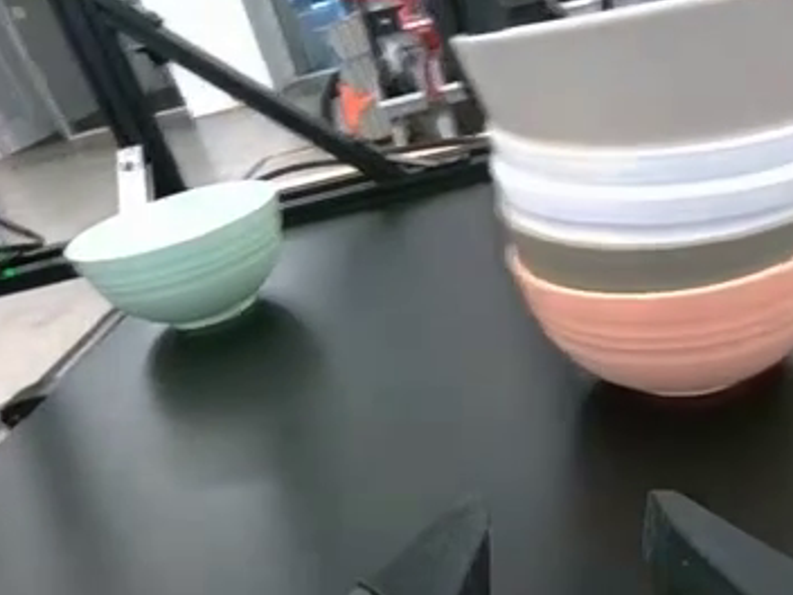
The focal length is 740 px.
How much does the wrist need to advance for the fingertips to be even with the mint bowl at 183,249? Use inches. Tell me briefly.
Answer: 15 inches along the approach axis.
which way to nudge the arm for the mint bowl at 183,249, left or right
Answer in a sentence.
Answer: The answer is left.
